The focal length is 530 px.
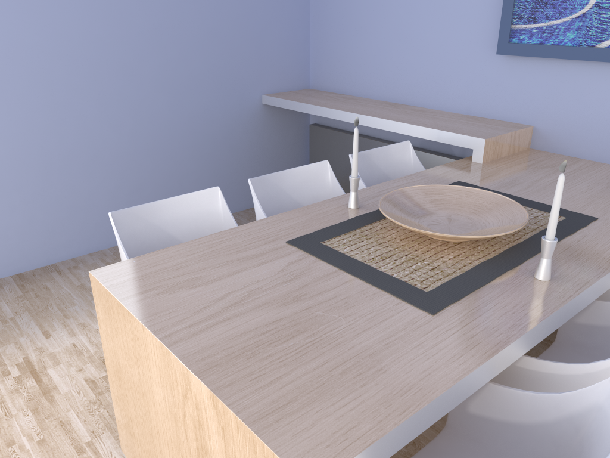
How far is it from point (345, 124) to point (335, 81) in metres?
0.32

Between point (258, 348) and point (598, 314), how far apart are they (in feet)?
3.64

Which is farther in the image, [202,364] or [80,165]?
[80,165]

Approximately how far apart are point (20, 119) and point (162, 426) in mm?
2176

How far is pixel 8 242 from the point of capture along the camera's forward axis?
9.84 ft

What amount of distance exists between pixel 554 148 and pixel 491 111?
41cm

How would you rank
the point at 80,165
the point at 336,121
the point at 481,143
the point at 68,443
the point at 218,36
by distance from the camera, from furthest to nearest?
the point at 336,121
the point at 218,36
the point at 80,165
the point at 481,143
the point at 68,443

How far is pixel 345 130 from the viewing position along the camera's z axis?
12.9 feet

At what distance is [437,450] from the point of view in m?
1.33

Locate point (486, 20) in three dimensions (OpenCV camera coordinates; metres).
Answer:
(0.99, -1.13, 2.87)

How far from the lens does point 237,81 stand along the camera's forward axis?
3.66 meters

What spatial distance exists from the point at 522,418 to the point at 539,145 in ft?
6.45

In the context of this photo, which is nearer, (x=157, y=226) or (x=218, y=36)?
(x=157, y=226)

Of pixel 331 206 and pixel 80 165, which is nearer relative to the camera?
pixel 331 206

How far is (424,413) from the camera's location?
104cm

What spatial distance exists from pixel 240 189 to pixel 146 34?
127 cm

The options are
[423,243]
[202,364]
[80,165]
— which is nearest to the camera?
[202,364]

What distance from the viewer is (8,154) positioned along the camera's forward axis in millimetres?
2868

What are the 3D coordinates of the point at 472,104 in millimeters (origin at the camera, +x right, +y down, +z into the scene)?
(973, -724, 3064)

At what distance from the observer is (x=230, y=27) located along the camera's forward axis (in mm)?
3504

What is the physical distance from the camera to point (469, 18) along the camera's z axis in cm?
295

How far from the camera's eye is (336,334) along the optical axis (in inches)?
49.5

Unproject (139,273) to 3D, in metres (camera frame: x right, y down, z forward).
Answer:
(-0.48, 0.13, 1.55)
